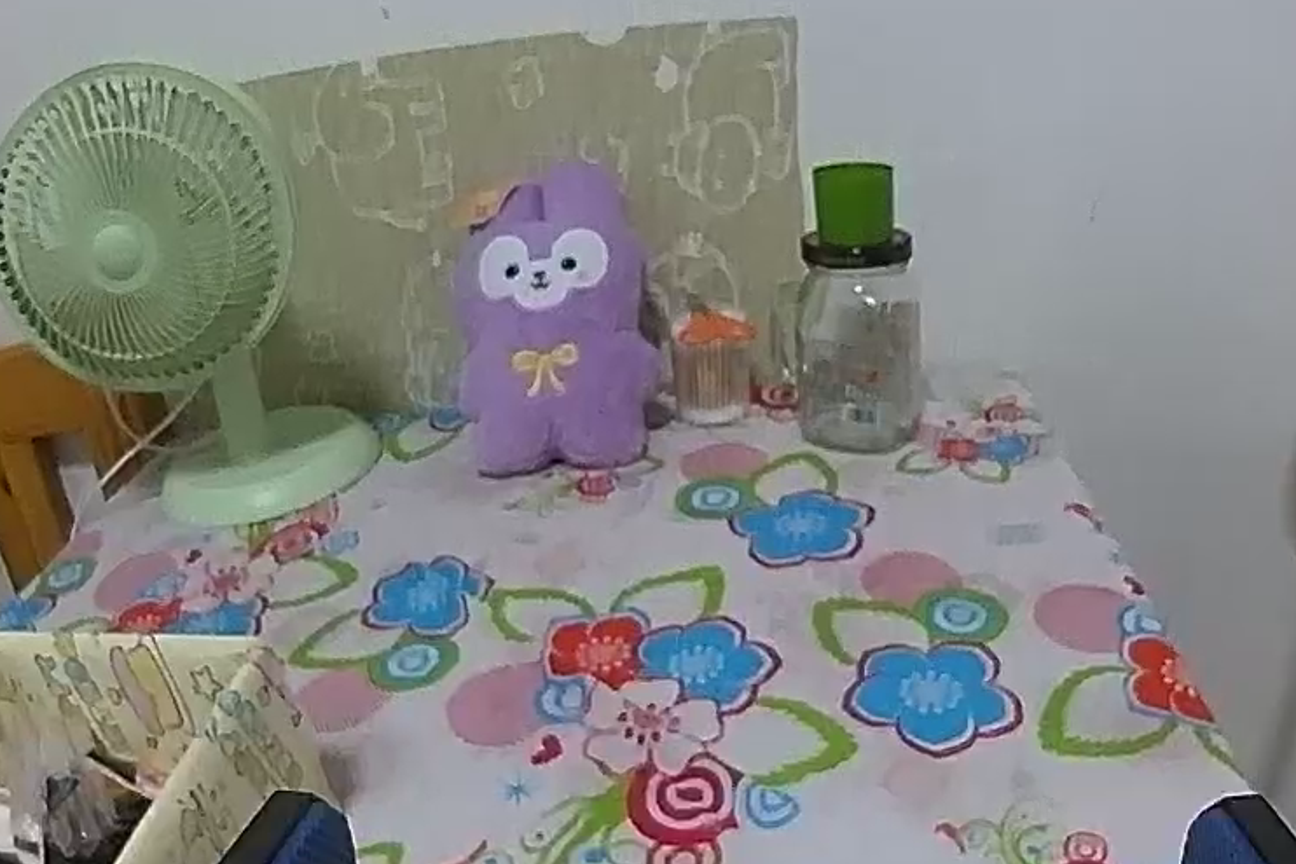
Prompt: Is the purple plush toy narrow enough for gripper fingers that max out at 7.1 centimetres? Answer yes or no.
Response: No.

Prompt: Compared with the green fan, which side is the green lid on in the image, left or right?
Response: Right.

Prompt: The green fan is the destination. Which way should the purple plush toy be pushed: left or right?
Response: Left.

